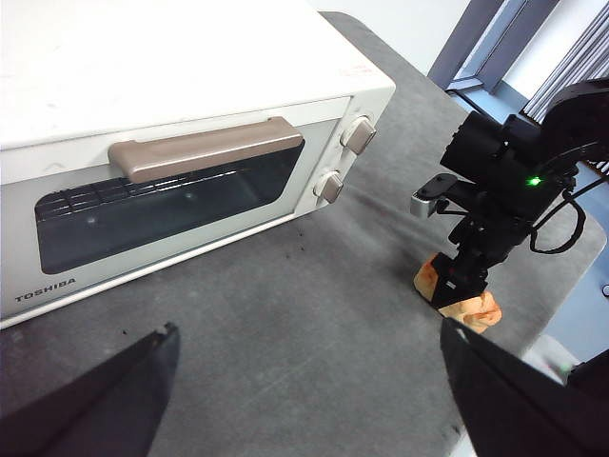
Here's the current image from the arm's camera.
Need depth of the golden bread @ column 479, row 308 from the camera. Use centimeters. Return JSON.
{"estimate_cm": 50.2}
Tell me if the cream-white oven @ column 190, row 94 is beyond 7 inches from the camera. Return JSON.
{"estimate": true}
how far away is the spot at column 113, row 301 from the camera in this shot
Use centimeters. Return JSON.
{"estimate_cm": 39.4}
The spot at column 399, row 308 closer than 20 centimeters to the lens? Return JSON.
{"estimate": false}
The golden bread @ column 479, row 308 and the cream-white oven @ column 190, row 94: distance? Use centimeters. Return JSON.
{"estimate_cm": 39.2}
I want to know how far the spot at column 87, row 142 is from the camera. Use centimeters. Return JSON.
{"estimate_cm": 24.2}
